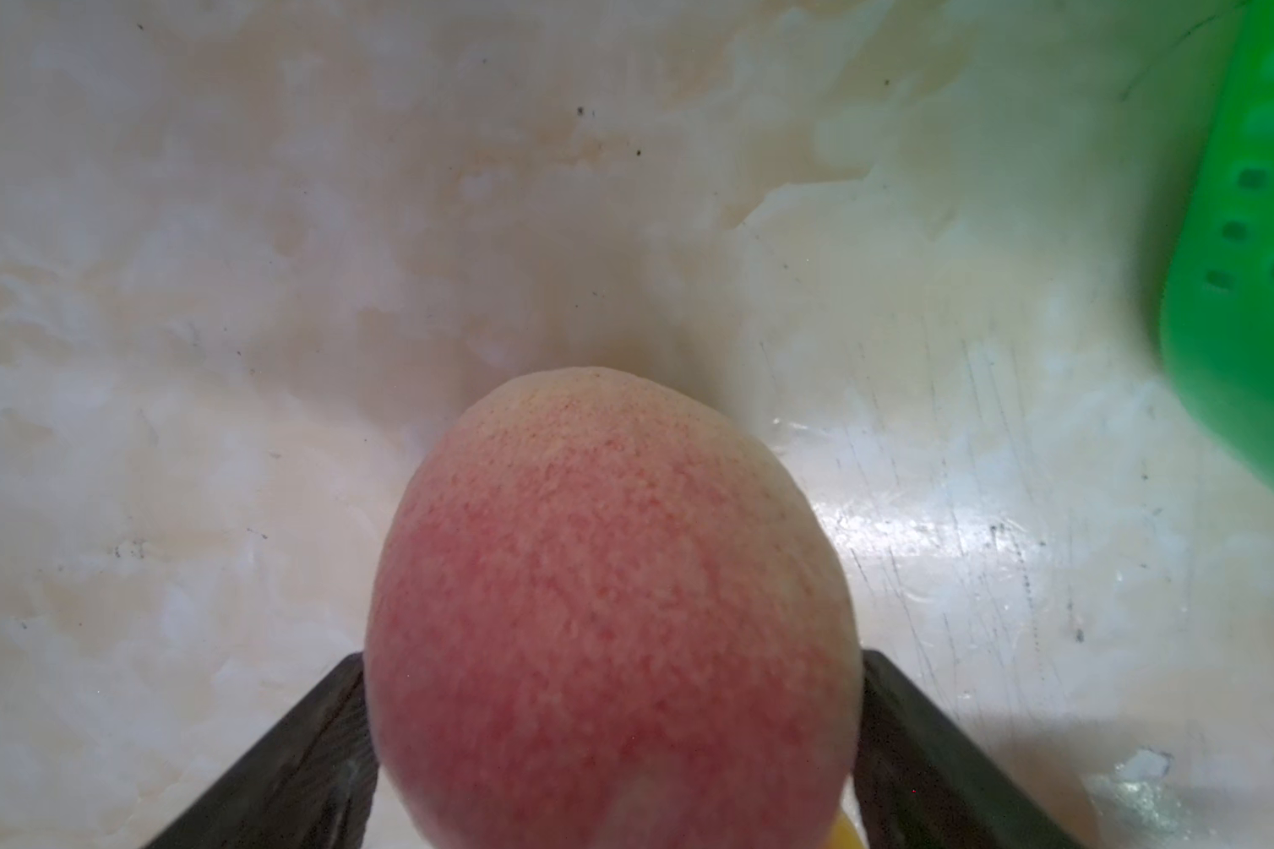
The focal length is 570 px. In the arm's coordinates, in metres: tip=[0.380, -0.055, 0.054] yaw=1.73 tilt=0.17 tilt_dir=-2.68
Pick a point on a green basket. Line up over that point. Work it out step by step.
Green basket: pixel (1267, 293)
Where the gripper would land: (613, 544)
Gap right in the image ≈ 0.096 m
Gap up in the image ≈ 0.062 m
Image right, in the arm's axes = (cos(yaw), sin(yaw)) = (cos(1.73), sin(1.73)) = (-0.159, 0.987)
Image up, in the arm's axes = (-sin(yaw), cos(yaw)) = (-0.987, -0.159)
Move = gap right × image right + gap up × image up = 0.096 × (-0.159, 0.987) + 0.062 × (-0.987, -0.159) = (-0.076, 0.085) m
New position = tip + move = (0.380, -0.055) + (-0.076, 0.085) = (0.304, 0.030) m
Length of the move = √((-0.076)² + 0.085²) = 0.114 m
Already lined up (within 0.02 m)? 0.114 ≥ 0.02, so no
